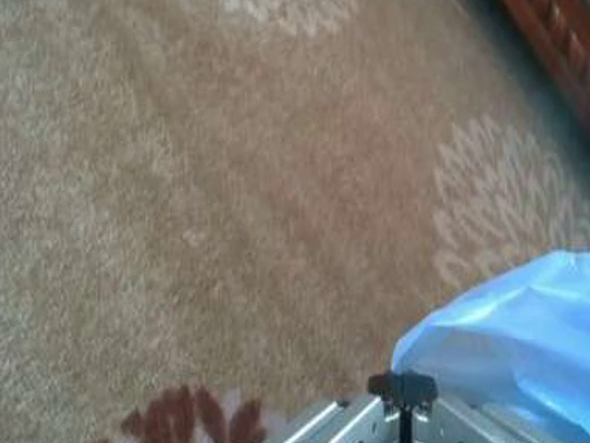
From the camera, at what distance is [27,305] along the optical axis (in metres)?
0.34

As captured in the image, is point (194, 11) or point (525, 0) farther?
point (525, 0)

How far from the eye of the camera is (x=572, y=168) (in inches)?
30.96

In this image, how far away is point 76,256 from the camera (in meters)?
0.37

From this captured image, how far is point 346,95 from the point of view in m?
0.58

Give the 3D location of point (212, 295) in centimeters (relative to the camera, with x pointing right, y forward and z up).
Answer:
(-6.1, 40.5, -4.2)

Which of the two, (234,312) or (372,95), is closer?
(234,312)

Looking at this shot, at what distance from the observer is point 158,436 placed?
34.6 centimetres

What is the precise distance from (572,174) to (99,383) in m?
0.74

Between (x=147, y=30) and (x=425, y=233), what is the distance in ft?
1.04

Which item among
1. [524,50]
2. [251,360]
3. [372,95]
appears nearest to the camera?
[251,360]

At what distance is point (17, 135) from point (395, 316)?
1.067 ft

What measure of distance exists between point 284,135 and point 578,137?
62.7 centimetres

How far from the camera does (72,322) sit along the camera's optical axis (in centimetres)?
35.0

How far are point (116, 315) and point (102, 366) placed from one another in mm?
28

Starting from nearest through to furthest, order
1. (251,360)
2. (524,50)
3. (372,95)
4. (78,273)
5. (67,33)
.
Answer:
(78,273) → (251,360) → (67,33) → (372,95) → (524,50)

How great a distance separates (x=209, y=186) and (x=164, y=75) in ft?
0.29

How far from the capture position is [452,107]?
677mm

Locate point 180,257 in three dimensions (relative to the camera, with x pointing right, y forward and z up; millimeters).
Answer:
(-85, 404, -21)

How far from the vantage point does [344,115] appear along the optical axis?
1.844ft

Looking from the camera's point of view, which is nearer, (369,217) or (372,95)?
(369,217)

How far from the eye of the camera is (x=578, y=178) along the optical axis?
783 mm

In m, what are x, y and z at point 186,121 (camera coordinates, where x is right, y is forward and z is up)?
(-0.091, 0.457, 0.065)
